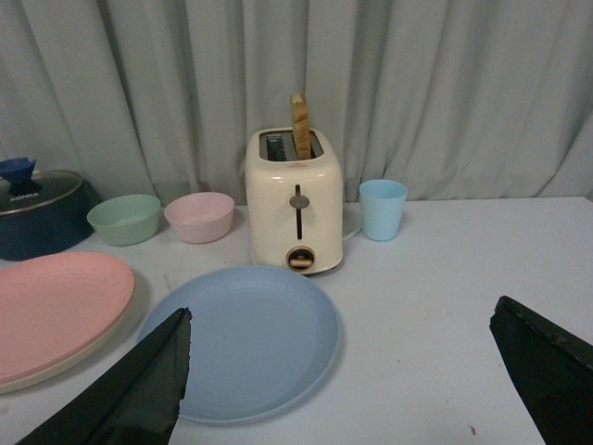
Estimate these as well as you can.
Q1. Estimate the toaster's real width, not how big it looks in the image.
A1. 5.0 inches.

